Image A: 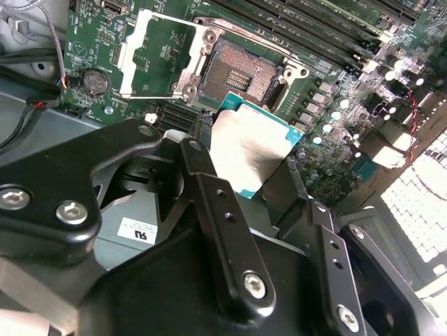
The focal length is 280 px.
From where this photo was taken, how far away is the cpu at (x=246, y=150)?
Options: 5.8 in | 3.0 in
5.8 in
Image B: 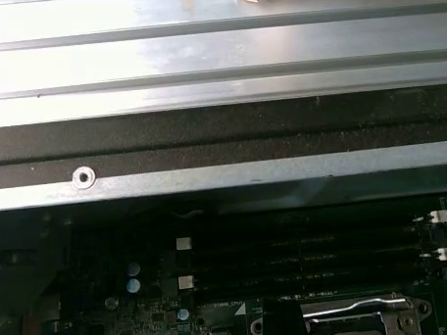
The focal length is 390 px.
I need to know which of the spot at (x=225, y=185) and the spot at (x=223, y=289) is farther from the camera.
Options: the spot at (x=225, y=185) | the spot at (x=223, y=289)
the spot at (x=223, y=289)
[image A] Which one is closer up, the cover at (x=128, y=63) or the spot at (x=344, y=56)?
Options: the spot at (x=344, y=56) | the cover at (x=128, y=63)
the cover at (x=128, y=63)
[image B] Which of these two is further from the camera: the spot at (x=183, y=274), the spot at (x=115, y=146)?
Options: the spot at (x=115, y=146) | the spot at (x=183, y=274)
the spot at (x=183, y=274)
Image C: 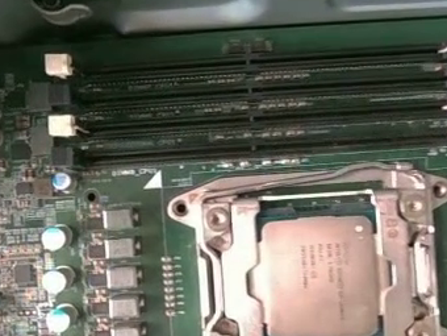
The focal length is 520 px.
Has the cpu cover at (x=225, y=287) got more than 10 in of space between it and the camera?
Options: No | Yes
No
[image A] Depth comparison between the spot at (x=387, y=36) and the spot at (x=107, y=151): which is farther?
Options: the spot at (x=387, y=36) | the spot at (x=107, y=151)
the spot at (x=387, y=36)
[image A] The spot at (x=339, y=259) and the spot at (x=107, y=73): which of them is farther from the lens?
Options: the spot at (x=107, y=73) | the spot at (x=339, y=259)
the spot at (x=107, y=73)
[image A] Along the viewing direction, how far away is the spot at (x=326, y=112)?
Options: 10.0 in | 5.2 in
10.0 in
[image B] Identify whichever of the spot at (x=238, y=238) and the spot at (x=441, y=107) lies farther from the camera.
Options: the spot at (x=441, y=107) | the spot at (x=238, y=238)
the spot at (x=238, y=238)
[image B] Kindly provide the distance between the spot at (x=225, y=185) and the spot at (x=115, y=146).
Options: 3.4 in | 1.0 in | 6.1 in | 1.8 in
1.0 in
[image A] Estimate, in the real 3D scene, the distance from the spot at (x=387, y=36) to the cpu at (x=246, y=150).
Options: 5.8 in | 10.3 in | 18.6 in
5.8 in
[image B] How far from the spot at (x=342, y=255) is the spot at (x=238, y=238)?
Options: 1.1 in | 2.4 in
2.4 in
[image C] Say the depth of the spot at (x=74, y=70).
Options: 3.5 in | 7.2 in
7.2 in
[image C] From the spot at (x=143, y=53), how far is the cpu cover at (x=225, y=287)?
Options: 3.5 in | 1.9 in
3.5 in
